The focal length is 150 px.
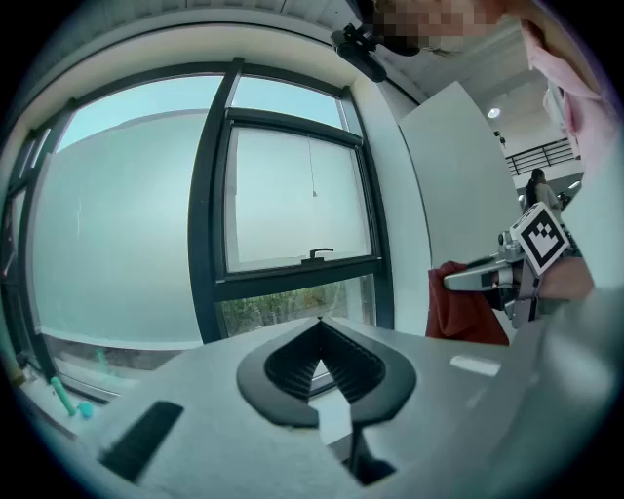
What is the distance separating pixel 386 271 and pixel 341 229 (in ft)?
1.195

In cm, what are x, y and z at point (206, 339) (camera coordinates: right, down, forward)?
(-39.8, 33.7, 41.2)

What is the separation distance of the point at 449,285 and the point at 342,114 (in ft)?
4.977

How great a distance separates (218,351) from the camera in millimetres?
58

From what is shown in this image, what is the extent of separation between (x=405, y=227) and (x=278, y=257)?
707 millimetres

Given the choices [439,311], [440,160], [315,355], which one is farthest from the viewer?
[440,160]

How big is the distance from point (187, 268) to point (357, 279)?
2.913 feet

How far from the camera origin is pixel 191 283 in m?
0.422

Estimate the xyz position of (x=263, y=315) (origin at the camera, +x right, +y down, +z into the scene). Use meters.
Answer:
(-0.242, 0.317, 0.633)

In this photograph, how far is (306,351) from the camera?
87mm

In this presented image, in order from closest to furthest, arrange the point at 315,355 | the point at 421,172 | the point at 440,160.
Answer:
the point at 315,355 → the point at 440,160 → the point at 421,172

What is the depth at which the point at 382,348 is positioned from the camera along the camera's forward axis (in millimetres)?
63

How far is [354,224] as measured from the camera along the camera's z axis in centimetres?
88.2

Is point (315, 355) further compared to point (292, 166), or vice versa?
point (292, 166)

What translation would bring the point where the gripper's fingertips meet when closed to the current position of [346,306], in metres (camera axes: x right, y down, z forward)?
(0.176, 0.297, 0.719)

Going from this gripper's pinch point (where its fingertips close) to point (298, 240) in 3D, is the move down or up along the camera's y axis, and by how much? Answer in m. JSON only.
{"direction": "up", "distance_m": 0.090}

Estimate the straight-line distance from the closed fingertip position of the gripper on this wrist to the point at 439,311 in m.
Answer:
0.207

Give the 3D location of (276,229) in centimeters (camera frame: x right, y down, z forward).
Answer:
(-18.7, -8.7, 68.8)

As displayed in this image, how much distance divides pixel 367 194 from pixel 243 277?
0.830 m

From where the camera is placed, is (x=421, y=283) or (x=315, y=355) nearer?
(x=315, y=355)

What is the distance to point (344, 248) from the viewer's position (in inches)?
32.63

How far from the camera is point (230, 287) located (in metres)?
0.514

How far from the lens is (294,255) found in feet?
2.318

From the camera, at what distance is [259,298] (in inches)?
24.97

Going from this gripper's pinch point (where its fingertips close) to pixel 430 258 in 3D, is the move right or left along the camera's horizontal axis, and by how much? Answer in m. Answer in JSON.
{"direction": "right", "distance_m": 0.577}

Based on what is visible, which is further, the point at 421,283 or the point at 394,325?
the point at 394,325

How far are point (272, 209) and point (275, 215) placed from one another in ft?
0.124
